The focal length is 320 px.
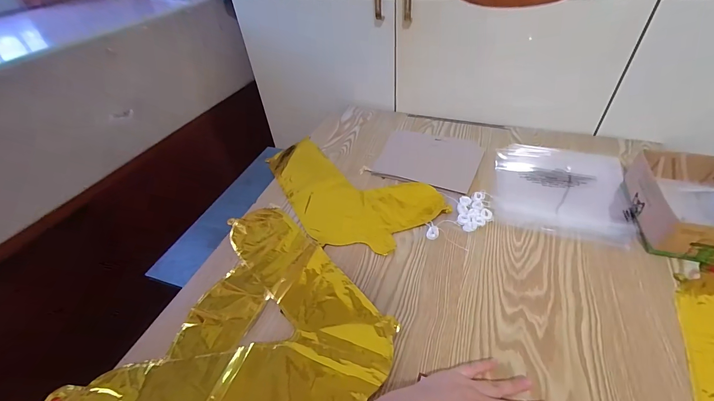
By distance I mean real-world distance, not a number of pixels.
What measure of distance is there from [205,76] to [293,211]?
719 mm

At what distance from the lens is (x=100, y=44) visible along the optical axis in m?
0.749

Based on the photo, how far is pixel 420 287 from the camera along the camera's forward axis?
46.8cm

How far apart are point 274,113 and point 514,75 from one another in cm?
77.2

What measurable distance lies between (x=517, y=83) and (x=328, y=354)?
665 mm

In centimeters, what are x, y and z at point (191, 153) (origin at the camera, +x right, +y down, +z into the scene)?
(-46.2, -13.1, 89.7)

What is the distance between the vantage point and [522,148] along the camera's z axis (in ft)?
2.253

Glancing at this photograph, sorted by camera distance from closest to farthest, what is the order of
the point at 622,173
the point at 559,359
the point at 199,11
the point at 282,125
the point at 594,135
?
the point at 559,359, the point at 622,173, the point at 594,135, the point at 199,11, the point at 282,125

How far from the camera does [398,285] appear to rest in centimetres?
47.3

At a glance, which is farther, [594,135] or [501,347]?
[594,135]

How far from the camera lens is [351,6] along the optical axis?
3.563ft

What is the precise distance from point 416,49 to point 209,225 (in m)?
0.595

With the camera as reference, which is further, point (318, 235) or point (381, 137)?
point (381, 137)

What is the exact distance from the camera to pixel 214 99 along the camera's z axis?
1101 millimetres

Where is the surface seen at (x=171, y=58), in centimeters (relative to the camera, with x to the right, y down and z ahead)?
(-53.5, -41.1, 92.6)

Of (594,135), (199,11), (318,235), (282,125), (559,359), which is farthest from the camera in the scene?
(282,125)

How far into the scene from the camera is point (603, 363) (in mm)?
379

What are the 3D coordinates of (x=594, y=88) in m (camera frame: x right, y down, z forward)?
(0.493, -0.233, 0.667)

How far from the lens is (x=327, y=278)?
18.95 inches

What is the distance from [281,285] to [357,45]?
0.976m

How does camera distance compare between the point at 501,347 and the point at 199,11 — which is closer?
the point at 501,347

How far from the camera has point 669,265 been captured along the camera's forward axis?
18.35 inches

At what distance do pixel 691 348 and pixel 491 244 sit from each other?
0.249 m
